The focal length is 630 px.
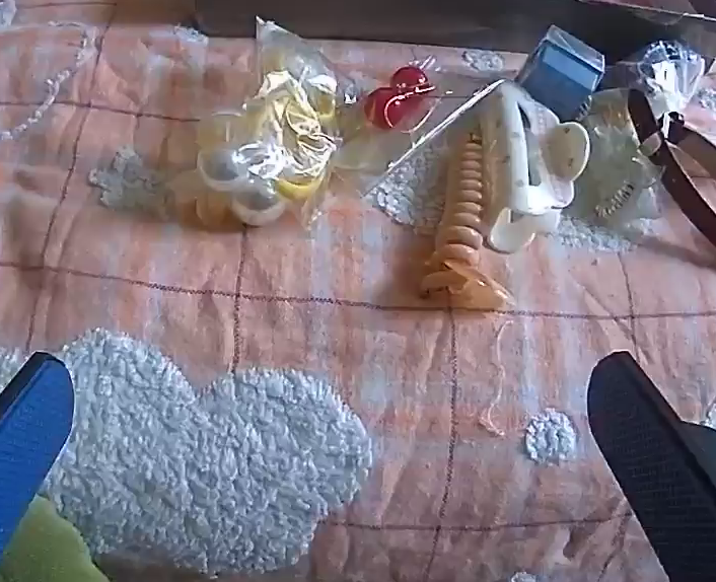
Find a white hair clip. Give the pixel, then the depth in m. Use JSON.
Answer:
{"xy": [531, 173], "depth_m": 0.243}

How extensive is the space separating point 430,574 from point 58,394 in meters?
0.166

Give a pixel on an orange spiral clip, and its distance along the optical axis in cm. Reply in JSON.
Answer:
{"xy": [460, 244], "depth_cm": 22.9}

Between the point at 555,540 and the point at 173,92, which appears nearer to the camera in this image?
the point at 555,540

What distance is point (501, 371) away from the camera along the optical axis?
22.4cm

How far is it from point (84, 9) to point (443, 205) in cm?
21.0

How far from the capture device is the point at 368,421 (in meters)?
0.214

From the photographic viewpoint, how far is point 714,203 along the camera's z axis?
274 mm

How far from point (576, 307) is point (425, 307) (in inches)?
2.45

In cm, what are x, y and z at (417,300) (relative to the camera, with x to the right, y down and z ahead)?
(2.2, 0.4, 22.9)

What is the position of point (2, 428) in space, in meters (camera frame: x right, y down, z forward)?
(-0.053, 0.023, 0.083)

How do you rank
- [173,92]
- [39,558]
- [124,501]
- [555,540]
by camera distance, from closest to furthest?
[39,558], [124,501], [555,540], [173,92]

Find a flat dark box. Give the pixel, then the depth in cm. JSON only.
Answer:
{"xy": [460, 21], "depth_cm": 28.4}

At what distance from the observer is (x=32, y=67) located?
251 millimetres

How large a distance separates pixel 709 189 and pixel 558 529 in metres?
0.182

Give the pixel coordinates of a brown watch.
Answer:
(714, 184)

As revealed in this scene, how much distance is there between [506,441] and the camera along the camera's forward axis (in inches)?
8.58

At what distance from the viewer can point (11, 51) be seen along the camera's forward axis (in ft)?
0.834

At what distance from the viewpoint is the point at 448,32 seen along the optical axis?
0.290 meters

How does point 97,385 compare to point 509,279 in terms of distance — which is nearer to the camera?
point 97,385

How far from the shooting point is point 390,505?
212mm
